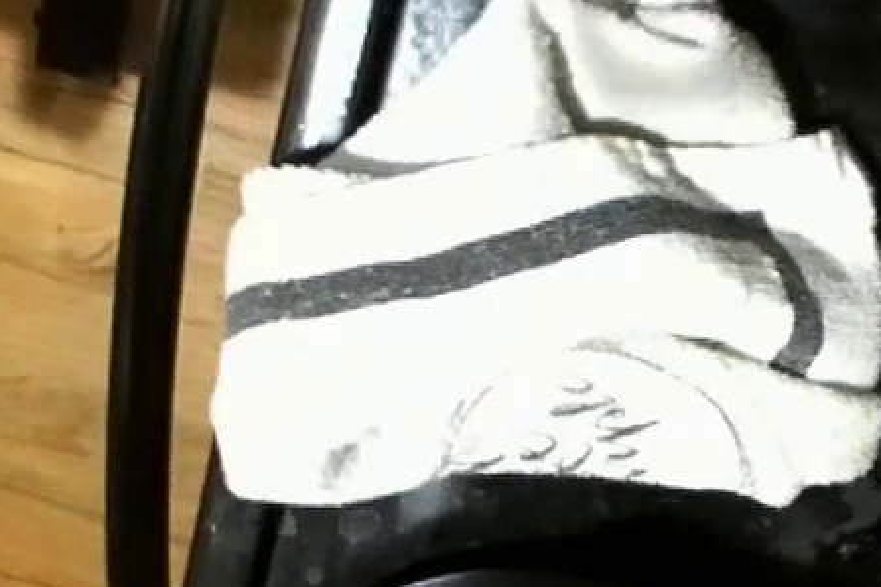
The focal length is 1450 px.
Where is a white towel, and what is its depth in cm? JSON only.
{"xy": [556, 286], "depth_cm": 38.9}
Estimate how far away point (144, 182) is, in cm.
52.5
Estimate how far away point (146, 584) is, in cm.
59.6
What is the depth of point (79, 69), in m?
1.326
